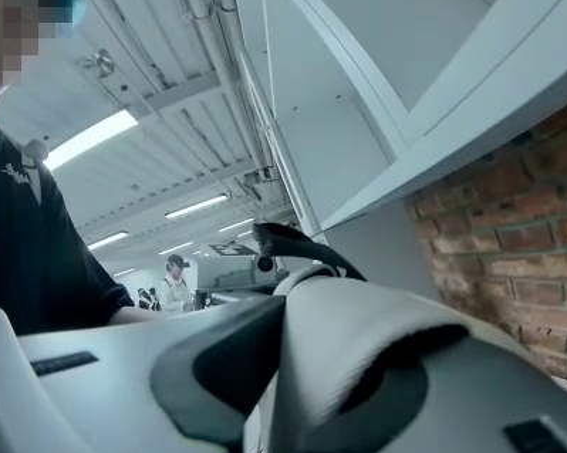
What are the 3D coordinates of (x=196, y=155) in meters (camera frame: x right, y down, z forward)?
(-1.287, -1.011, 2.934)

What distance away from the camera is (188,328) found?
0.251 ft

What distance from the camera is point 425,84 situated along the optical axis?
89mm

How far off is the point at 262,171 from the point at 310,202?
2968 mm

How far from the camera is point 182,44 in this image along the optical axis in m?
1.26

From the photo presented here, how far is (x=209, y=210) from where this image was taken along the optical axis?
377.0 centimetres

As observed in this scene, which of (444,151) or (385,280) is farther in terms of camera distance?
(385,280)

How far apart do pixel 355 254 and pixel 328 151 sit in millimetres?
269

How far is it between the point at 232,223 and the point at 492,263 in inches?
154.51

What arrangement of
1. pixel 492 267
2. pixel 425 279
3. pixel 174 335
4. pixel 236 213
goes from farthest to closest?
pixel 236 213
pixel 425 279
pixel 492 267
pixel 174 335

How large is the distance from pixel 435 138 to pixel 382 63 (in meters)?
0.06

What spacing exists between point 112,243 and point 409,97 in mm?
5000

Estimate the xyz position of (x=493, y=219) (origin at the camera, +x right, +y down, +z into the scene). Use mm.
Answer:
(412, 2, 317)

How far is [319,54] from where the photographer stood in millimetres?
341

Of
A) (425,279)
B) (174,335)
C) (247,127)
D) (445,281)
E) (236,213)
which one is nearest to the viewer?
(174,335)

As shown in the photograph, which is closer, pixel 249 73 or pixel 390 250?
pixel 390 250

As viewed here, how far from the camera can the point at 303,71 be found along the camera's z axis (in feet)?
1.25

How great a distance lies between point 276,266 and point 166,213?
3.95 metres

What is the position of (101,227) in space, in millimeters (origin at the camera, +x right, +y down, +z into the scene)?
(-3389, 140, 3415)

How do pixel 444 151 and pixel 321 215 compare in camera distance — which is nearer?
pixel 444 151

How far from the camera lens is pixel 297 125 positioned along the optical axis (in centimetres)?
52.7

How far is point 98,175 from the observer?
243.5 centimetres

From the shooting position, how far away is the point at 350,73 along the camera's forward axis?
122 millimetres
